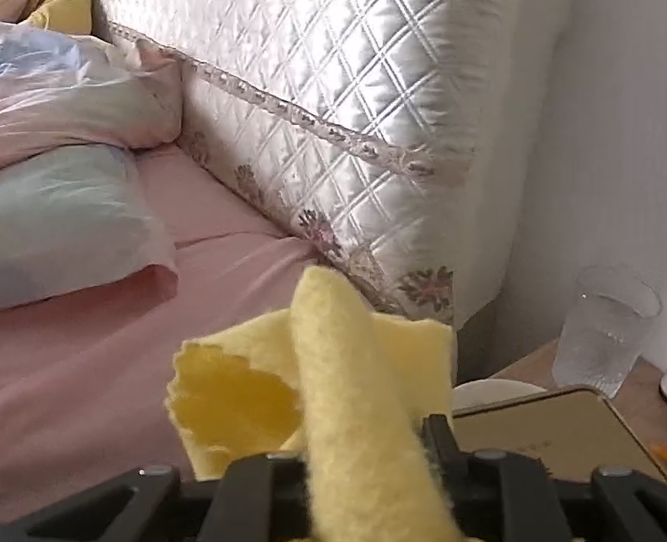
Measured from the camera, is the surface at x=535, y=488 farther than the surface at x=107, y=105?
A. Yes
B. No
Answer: B
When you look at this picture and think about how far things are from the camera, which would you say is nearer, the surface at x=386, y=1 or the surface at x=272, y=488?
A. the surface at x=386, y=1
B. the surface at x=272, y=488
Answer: B
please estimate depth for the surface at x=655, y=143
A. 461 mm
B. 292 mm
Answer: A
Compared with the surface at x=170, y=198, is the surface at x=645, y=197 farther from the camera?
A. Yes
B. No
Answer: B
